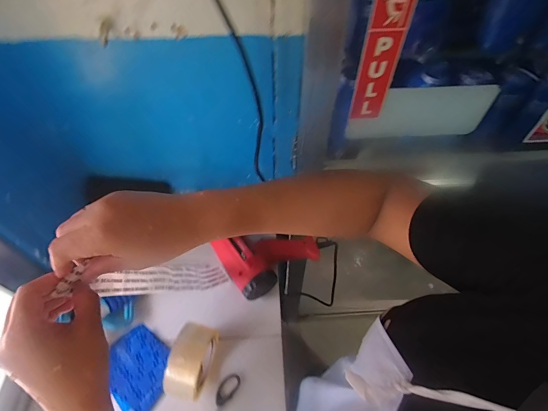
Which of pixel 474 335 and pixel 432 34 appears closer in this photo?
pixel 474 335

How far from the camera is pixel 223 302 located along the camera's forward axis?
63.5cm

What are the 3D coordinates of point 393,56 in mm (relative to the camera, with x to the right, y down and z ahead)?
(164, -204, 445)

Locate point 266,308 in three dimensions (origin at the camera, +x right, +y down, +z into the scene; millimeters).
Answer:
(-15, 197, 619)

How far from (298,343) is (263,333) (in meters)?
0.815

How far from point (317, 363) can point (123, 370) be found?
92.6 cm

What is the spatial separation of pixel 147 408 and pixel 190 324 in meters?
0.154

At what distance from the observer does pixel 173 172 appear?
694 mm

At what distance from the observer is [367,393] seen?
0.265 meters

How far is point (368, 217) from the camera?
0.354 meters

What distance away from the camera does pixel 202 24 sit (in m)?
0.436

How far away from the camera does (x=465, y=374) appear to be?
92.3 centimetres

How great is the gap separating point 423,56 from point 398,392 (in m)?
1.452

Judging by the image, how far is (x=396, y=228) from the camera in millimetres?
339

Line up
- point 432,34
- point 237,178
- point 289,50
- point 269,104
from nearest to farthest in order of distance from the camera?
point 289,50, point 269,104, point 237,178, point 432,34

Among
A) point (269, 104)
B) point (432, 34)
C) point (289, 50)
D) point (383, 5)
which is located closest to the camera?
point (383, 5)

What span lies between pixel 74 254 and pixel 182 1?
0.340 metres

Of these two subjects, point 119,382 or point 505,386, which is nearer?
point 119,382

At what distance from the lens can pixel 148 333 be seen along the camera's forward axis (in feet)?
1.919

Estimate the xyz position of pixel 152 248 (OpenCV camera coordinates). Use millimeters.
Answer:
(-103, 36, 276)

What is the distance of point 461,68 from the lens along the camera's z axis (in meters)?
1.395

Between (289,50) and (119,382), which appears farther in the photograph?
(119,382)

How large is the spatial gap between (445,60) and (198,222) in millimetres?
1471
